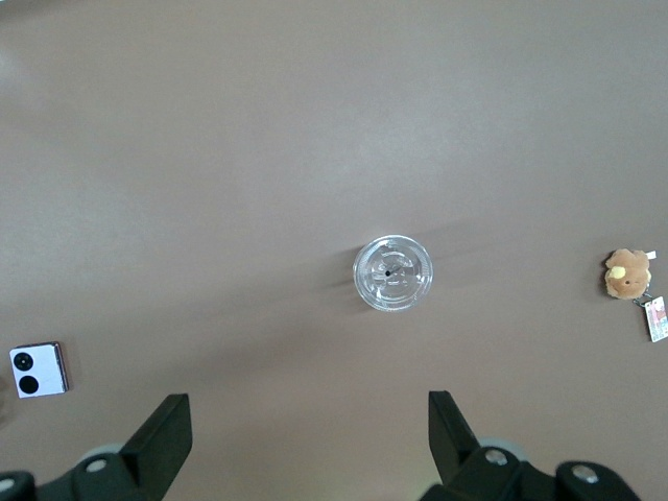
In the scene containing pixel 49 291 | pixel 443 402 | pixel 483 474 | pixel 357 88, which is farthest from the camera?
pixel 49 291

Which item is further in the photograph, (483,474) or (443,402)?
(443,402)

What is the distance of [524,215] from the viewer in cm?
63.3

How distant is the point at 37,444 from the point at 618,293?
99.1cm

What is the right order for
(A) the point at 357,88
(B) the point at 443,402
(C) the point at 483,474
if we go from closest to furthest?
(C) the point at 483,474 → (B) the point at 443,402 → (A) the point at 357,88

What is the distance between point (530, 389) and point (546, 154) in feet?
1.254

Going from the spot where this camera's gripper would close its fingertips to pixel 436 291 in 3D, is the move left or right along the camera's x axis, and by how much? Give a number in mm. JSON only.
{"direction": "right", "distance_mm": 172}

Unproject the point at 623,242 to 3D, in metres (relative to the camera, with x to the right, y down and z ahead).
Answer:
(0.456, -0.015, 0.636)

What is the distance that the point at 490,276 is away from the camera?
2.115 feet

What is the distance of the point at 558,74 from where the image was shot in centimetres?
60.8

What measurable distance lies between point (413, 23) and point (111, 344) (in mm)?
701

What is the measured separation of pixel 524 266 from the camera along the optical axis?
64.3 cm

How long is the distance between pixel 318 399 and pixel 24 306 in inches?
20.02

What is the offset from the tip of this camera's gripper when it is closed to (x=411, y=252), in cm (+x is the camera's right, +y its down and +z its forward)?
(10.6, -6.0, 34.7)

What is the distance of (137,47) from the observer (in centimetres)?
61.2

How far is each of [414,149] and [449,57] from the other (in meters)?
0.146

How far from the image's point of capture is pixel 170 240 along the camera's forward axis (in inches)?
25.35

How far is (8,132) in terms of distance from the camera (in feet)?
2.059

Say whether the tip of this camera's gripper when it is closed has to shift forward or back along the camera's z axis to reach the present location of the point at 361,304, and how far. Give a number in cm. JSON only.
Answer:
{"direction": "forward", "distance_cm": 48.9}

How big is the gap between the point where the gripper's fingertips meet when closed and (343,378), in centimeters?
52.5

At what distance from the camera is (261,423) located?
2.219 feet

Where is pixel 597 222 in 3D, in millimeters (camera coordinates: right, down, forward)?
(412, -46, 633)

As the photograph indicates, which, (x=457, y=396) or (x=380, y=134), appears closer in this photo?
(x=380, y=134)

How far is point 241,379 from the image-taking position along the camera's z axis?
668 millimetres

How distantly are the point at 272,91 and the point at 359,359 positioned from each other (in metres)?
0.446

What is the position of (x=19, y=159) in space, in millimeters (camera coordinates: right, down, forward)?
(-501, -147, 632)

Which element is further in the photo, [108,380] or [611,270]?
[108,380]
